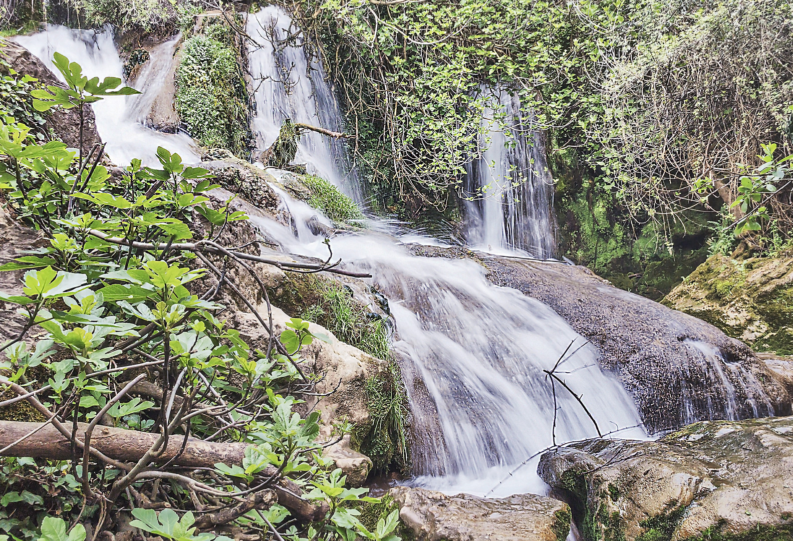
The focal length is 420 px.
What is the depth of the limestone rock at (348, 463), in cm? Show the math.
Edge pixels: (328, 446), (362, 485)
True span ≈ 23.7 cm
Span in the image = sqrt((362 - 328)^2 + (485 - 446)^2) = 52 px
Distance from the camera = focal length * true span / span in the image = 420 * 23.7 / 52 = 191.4 cm
